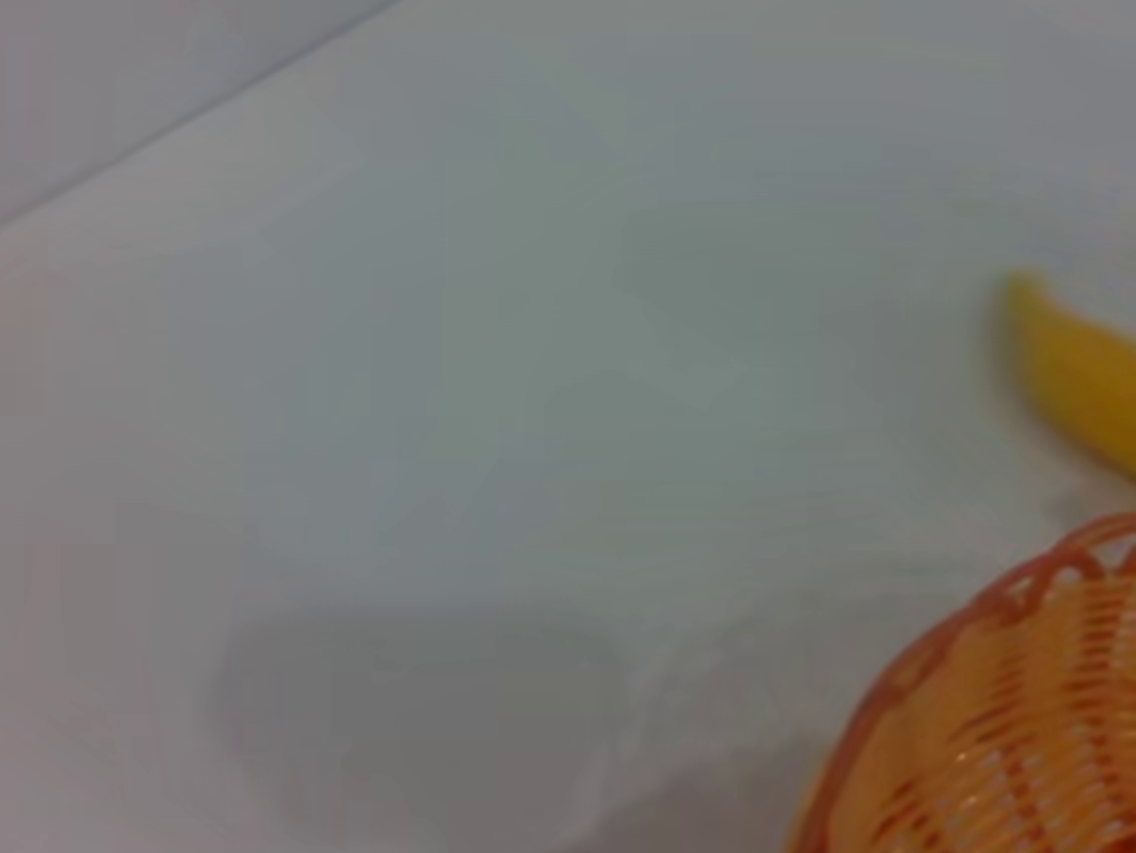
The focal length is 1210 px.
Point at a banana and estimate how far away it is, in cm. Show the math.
Pixel: (1077, 375)
Edge pixels: (1046, 420), (1105, 327)
Size in the image = √((1105 - 1046)² + (420 - 327)²) = 110 px
True size ≈ 3.8 cm
Distance from the camera = focal length × true size / size in the image = 1210 × 3.8 / 110 = 41.8 cm
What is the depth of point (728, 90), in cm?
53.4
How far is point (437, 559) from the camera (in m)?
0.354
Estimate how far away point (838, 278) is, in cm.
45.6
